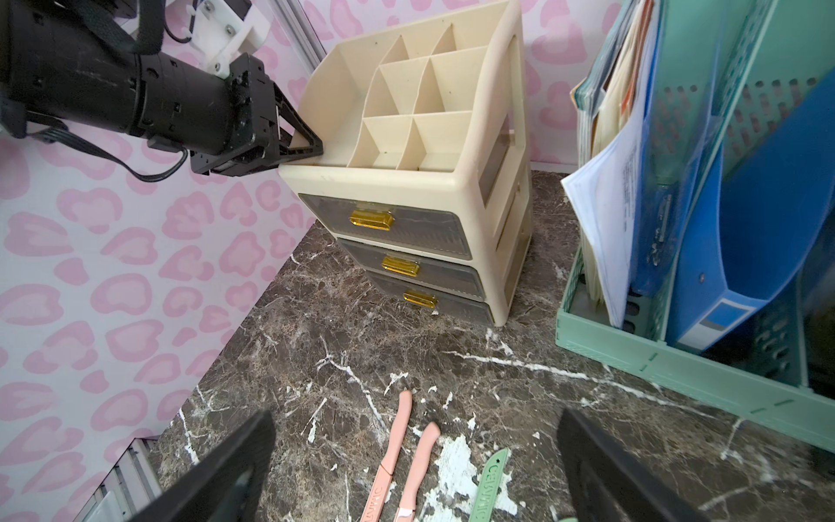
> Which horizontal direction, as seen in the wrist camera image, should the pink knife at (x=378, y=488) be moved so it's aligned with the gripper?
Right.
> Considering only the vertical axis of the image, is the pink knife at (x=378, y=488) down or up from the bottom drawer at (x=471, y=310)?
Down.
> Along the image's horizontal axis, which side of the jaws does the green knife at (x=494, y=466) fall on?
Right.
> Which sideways direction is toward the bottom drawer at (x=471, y=310) for the gripper, left or right?
Right.
